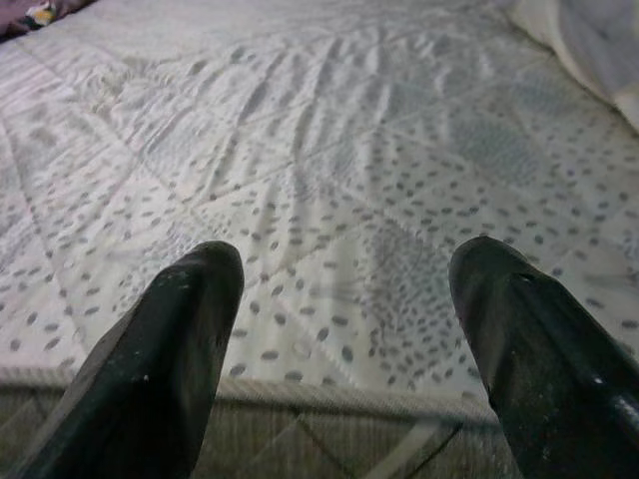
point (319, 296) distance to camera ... 23.4 centimetres.
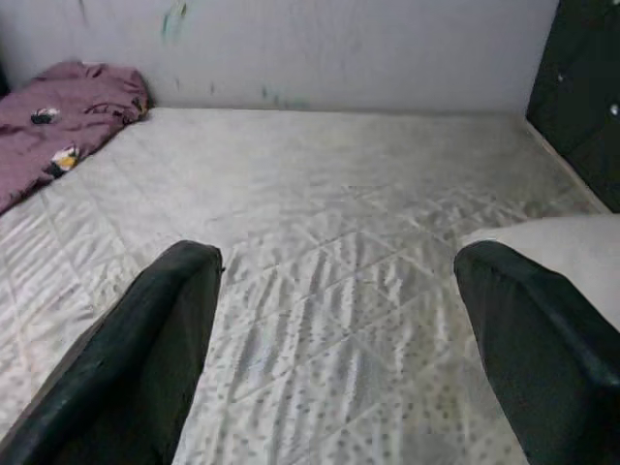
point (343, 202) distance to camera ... 84.3 centimetres.
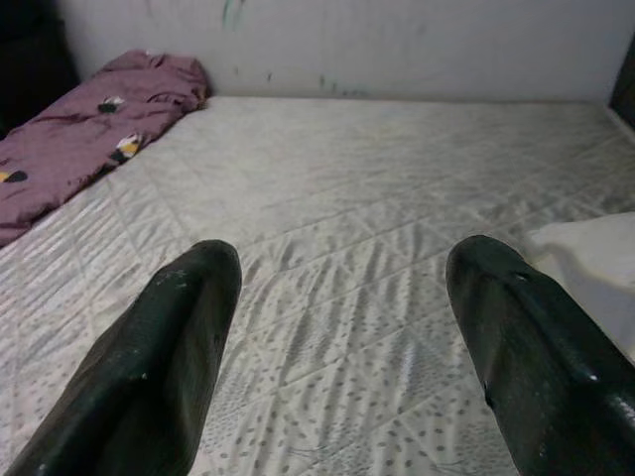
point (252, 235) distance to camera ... 74.7 centimetres.
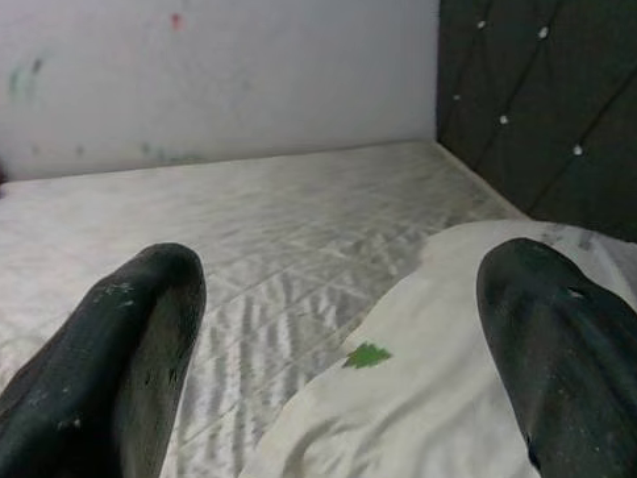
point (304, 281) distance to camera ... 91.7 centimetres.
